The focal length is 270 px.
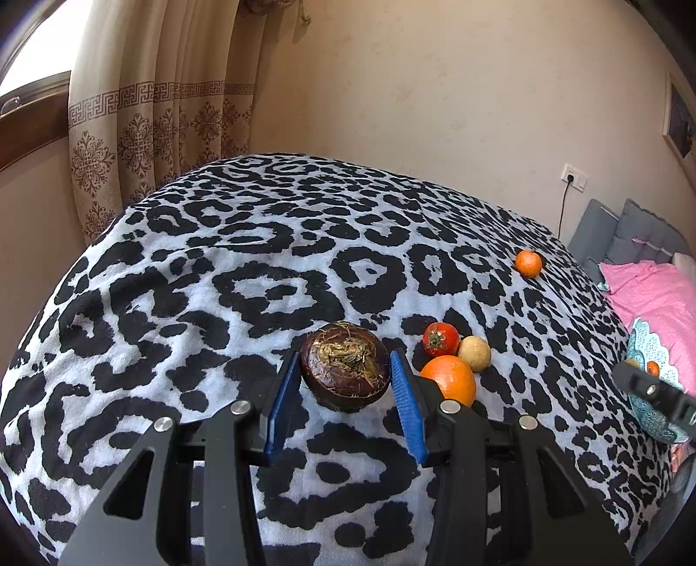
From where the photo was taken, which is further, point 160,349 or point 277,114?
point 277,114

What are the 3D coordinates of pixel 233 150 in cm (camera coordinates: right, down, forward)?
(-49.0, -60.3, 99.6)

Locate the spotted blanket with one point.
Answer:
(174, 283)

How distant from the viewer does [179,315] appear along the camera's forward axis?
0.160m

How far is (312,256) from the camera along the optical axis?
0.781 feet

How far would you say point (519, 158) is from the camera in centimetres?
90.8

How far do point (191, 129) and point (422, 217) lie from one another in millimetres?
785

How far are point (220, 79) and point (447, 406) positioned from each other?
0.945 m

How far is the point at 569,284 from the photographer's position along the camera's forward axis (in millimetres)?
319

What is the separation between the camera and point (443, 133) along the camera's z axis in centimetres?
92.6

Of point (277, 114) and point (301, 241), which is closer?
point (301, 241)

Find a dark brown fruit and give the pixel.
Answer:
[345,366]

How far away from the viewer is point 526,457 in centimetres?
4.9

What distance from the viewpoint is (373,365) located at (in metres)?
0.111

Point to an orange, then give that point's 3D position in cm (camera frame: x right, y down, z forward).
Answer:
(450,378), at (6.1, 5.2, 13.9)

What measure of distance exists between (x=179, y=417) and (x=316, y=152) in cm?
114.3

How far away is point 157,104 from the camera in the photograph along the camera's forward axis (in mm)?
390

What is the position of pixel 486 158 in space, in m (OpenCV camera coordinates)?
(0.615, -0.559, 0.947)

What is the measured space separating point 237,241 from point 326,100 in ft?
3.267
